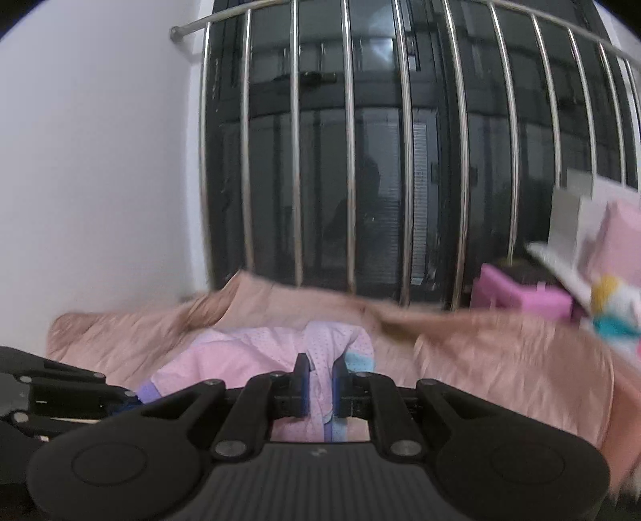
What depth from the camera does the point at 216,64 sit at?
2.268 ft

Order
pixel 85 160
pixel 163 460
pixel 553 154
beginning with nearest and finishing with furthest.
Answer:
pixel 163 460 → pixel 85 160 → pixel 553 154

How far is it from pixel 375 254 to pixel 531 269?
378 mm

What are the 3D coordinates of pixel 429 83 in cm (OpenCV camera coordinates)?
(28.1, -53.2, 59.5)

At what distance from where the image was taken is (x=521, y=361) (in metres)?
0.369

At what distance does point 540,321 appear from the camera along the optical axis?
14.08 inches

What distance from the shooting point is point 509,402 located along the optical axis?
1.100ft

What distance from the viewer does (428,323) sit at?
0.506 m

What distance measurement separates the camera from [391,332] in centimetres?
58.7

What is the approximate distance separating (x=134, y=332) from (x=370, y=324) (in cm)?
53.4

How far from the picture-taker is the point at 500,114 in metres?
0.539

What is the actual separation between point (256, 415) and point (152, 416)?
0.090ft

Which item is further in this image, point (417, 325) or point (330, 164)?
point (330, 164)

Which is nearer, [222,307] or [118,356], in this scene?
[118,356]

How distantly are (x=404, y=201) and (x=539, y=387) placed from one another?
47.7 cm

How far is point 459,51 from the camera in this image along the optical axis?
50.8cm

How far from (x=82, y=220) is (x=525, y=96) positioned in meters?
1.080

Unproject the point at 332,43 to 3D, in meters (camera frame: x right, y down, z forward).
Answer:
(0.032, -0.652, 0.590)

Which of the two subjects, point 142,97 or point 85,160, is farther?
point 142,97

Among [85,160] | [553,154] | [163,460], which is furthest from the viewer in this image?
[553,154]

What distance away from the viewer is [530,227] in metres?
0.586

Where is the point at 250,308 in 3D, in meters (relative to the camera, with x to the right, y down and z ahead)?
(-0.164, 0.042, 0.685)

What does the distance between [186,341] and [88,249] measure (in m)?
0.317
